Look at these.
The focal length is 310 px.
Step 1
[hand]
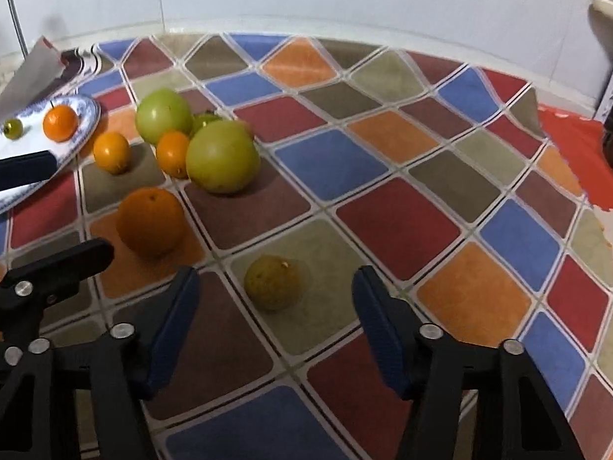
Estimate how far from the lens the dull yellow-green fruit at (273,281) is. Close to 141mm.
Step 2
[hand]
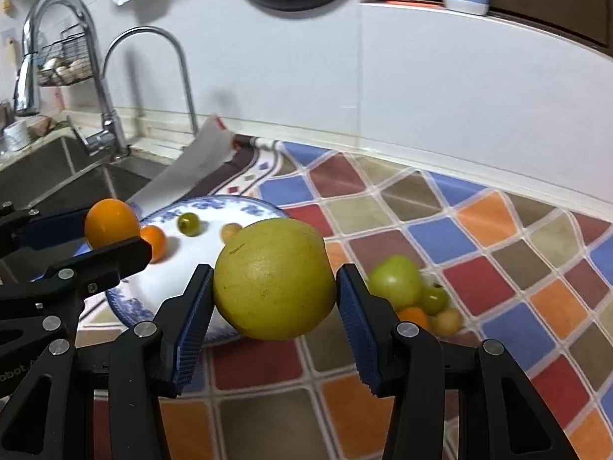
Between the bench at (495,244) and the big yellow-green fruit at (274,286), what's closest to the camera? Looks like the big yellow-green fruit.
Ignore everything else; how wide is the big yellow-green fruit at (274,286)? Close to 45mm.
